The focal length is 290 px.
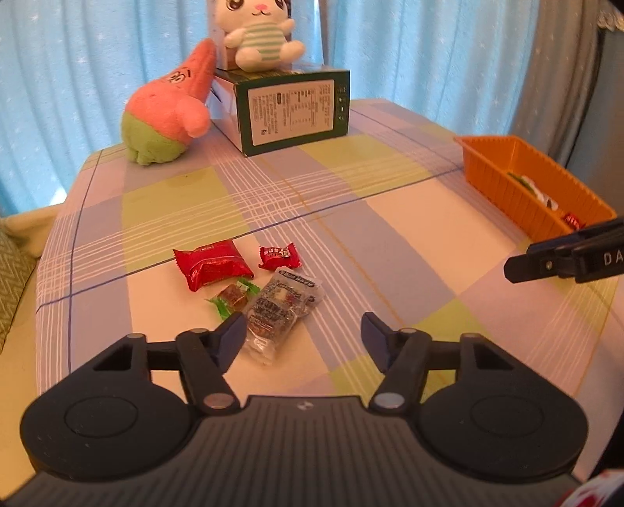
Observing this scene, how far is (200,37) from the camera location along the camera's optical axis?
580 millimetres

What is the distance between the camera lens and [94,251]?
0.291 meters

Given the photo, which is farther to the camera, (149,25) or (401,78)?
(401,78)

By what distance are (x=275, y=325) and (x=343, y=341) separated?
2.25 inches

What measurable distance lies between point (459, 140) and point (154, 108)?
1.569ft

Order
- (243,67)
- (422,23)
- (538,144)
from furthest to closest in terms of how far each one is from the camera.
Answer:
(538,144) → (422,23) → (243,67)

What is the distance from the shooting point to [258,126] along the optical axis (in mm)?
425

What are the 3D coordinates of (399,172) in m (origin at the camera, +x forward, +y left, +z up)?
(0.422, -0.146, 0.113)

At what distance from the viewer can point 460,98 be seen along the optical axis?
827mm

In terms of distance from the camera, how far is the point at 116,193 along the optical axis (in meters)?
0.380

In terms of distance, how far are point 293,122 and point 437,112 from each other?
2.164ft

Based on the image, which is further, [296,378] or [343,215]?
[343,215]

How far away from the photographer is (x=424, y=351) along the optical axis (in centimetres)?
8.2

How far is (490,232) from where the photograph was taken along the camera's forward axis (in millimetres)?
328

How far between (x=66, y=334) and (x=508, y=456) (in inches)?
13.06

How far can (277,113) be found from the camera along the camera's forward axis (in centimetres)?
42.7

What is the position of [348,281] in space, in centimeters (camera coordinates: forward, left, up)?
(27.2, -4.2, -3.3)

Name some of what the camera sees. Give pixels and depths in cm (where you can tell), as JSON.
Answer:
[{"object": "big red packet", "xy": [212, 265], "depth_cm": 25.1}, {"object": "green box", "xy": [288, 111], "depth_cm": 43.2}, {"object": "pink plush", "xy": [171, 105], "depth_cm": 39.0}, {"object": "clear packet", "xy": [277, 308]}, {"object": "green-wrapped candy", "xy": [233, 297], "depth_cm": 23.9}, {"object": "white plush bunny", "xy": [259, 33], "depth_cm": 35.4}]
